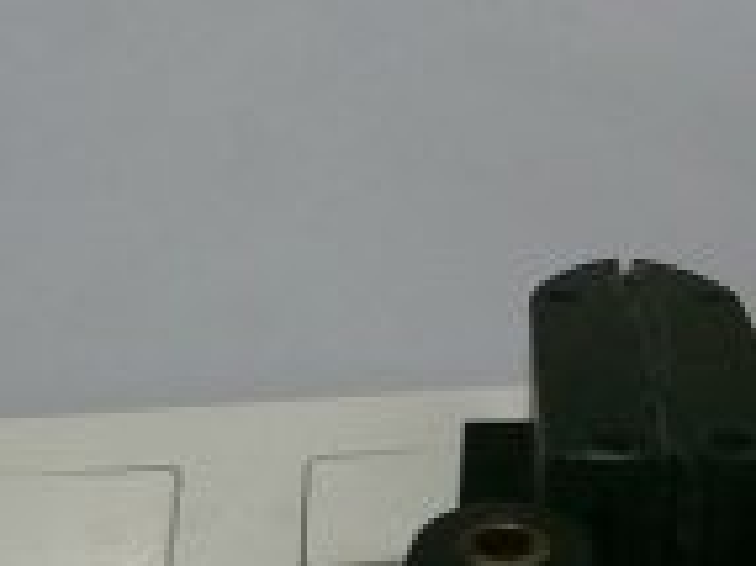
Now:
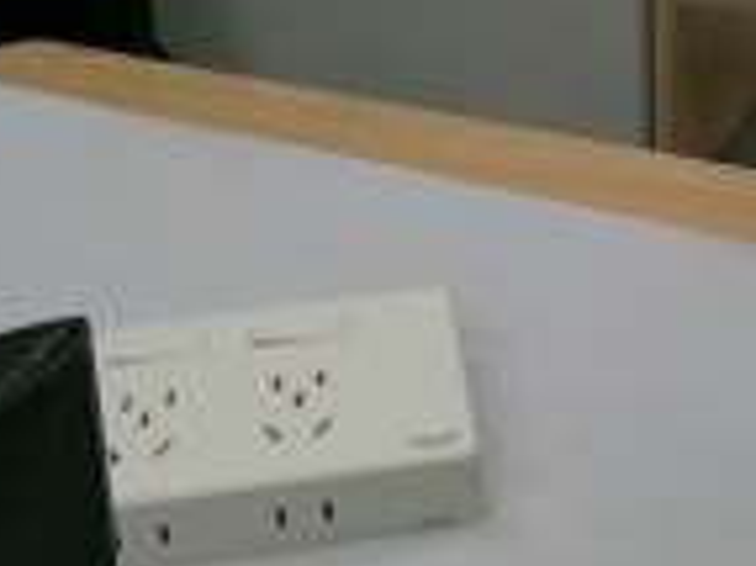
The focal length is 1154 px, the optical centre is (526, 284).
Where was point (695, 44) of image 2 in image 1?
out of view
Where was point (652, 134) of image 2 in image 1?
out of view
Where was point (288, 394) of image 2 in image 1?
out of view
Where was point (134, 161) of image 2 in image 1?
out of view
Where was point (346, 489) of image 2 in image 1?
out of view
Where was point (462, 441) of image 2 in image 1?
out of view
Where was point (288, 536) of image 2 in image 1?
out of view
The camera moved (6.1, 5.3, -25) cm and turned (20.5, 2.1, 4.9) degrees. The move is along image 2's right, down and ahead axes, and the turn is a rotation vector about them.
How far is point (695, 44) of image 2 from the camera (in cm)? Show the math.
Match in image 1: out of view, so can't triangulate
Estimated depth: about 165.1 cm
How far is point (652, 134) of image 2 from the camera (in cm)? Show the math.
Match in image 1: out of view, so can't triangulate
Estimated depth: about 165.0 cm
